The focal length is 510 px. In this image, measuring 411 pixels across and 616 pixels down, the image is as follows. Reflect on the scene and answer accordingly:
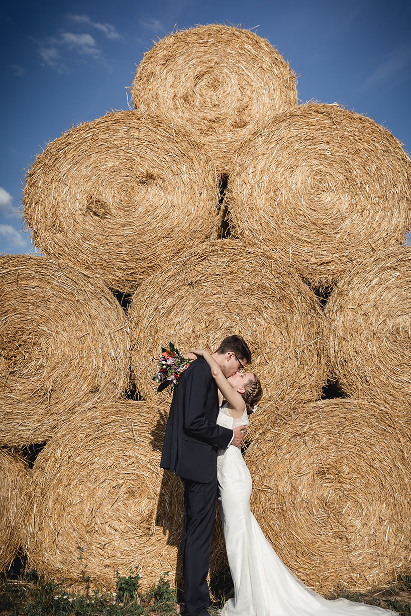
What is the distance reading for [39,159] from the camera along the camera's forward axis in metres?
4.73

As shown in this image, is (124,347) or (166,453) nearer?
(166,453)

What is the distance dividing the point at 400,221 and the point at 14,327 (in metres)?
3.51

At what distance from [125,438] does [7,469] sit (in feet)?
3.40

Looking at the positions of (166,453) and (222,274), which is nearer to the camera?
(166,453)

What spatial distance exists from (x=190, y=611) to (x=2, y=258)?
3.14m

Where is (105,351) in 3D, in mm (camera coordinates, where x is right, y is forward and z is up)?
(-856, 4437, -378)

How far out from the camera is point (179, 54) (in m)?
5.33

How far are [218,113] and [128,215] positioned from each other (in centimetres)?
149

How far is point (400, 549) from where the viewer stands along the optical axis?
4.13 meters

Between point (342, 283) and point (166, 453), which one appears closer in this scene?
point (166, 453)

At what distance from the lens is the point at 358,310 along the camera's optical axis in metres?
4.38

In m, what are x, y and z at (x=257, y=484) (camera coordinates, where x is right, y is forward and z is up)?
(0.44, 4.26, -1.48)

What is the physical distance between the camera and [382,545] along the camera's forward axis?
162 inches

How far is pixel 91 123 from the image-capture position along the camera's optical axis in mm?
4811

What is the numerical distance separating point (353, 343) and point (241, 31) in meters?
3.44

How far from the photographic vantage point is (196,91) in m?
5.26

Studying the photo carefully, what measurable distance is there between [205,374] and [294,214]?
1.80 m

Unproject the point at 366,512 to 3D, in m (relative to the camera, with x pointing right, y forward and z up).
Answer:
(1.33, 4.15, -1.69)

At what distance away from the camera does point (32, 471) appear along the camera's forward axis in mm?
4342

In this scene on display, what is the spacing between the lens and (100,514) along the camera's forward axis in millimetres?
4244
